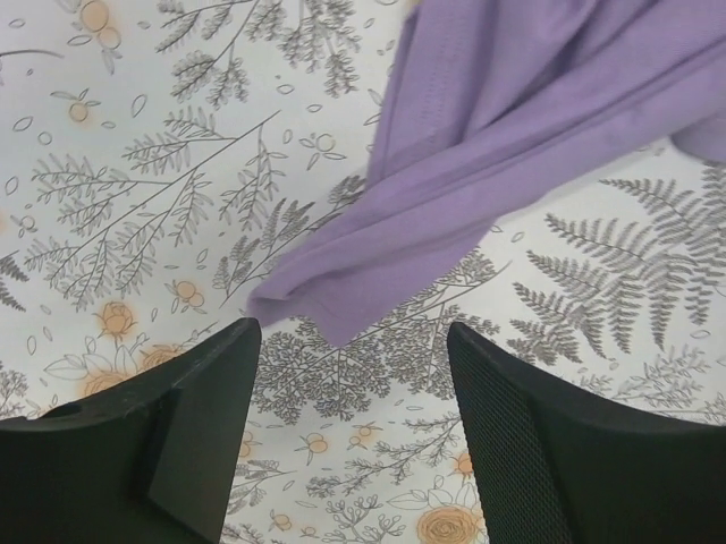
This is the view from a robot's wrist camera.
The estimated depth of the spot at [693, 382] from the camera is 24.3 cm.
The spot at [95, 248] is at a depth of 22.8 cm.
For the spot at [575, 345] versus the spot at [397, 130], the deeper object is the spot at [575, 345].
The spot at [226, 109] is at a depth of 20.3 cm.
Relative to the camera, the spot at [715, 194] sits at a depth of 20.9 cm.
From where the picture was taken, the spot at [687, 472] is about 4.6 cm away.
